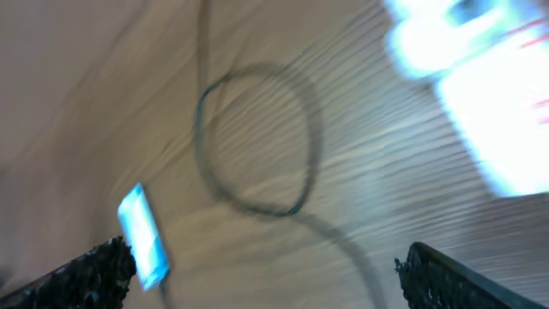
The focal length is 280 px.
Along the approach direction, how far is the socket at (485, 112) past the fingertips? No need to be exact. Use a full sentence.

Looking down the gripper's axis, the fingertips are behind the socket at (485, 112) by 13 cm.

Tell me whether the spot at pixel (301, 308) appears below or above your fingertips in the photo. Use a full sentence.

The spot at pixel (301, 308) appears below the fingertips in the photo.

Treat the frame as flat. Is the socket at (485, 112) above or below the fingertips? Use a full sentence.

In the frame, the socket at (485, 112) is above the fingertips.

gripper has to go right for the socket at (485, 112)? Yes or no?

Yes.

